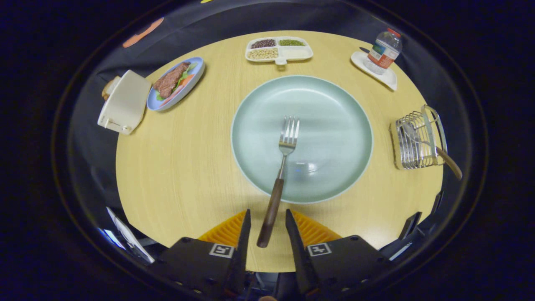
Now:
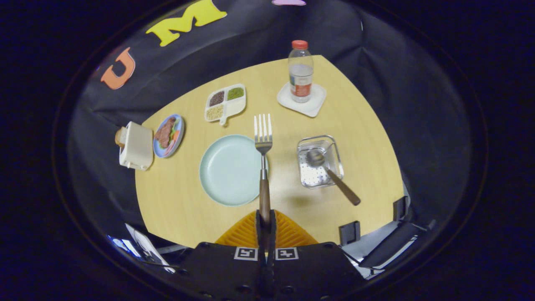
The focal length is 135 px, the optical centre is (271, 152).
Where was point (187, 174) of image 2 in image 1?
[197, 137]
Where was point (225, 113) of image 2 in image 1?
[281, 55]
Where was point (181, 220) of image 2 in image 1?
[174, 219]
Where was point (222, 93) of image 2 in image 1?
[271, 40]
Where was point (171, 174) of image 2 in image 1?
[164, 137]
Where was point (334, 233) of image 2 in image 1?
[402, 228]
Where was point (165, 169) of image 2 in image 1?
[159, 128]
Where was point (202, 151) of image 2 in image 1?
[234, 97]
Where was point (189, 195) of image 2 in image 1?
[194, 176]
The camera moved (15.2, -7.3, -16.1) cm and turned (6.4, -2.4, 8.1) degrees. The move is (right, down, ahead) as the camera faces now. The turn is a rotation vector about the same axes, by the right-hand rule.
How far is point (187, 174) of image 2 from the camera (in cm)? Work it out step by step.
In image 1: (197, 137)
Lens distortion: too large to triangulate
Estimated depth: about 37.2 cm
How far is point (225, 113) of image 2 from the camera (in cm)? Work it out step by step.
In image 1: (281, 55)
Lens distortion: too large to triangulate
Estimated depth: about 40.3 cm
